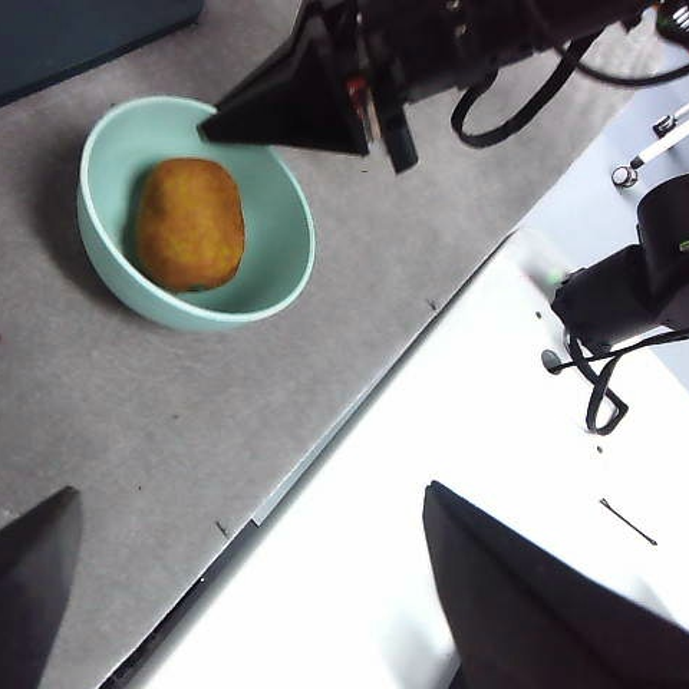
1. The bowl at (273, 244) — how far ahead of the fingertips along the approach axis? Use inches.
9.6 inches
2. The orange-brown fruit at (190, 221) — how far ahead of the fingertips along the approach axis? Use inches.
8.4 inches
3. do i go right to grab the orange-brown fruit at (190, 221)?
no
